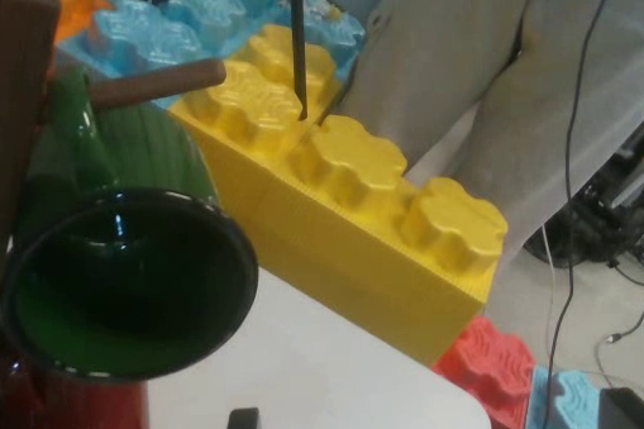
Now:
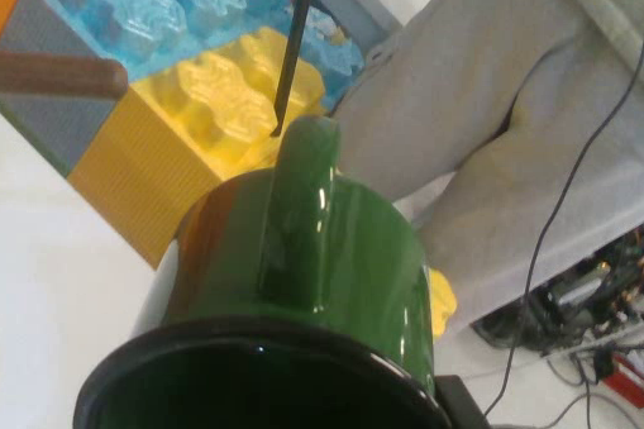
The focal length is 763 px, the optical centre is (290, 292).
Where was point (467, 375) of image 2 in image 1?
[536, 301]
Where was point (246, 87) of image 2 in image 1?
[266, 82]
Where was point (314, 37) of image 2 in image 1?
[313, 20]
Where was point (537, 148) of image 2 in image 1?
[548, 61]
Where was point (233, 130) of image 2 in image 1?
[266, 123]
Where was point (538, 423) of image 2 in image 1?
[619, 329]
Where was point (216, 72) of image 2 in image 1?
[237, 76]
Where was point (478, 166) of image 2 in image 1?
[498, 93]
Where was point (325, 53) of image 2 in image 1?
[327, 32]
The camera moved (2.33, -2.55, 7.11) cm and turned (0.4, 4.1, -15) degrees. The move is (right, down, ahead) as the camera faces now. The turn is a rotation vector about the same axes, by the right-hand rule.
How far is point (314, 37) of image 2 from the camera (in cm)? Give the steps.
Same point in image 1: (313, 20)
Lens distortion: small
Corrected for the turn = (313, 20) rotated by (-0.4, -4.1, 15) degrees = (328, 35)
Disparity in x = 328 - 314 = 14 px
Pixels from centre = 328 - 290 = 38 px
Depth = (focal length · move right - pixels from centre · move ahead) / disparity = (763 · 2.33 - 38 · 7.11) / 14 = (1777.79 - 270.18) / 14 = 1507.61 / 14 = 107.7 cm
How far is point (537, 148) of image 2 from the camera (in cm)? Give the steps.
Same point in image 1: (548, 61)
Lens distortion: small
Corrected for the turn = (548, 61) rotated by (-0.4, -4.1, 15) degrees = (537, 138)
Disparity in y = 138 - 148 = -10 px
Pixels from centre = 138 - 292 = -154 px
Depth = (focal length · move down - pixels from centre · move ahead) / disparity = (763 · (-2.55) - (-154) · 7.11) / (-10) = (-1945.65 - (-1094.94)) / (-10) = -850.71 / (-10) = 85.1 cm
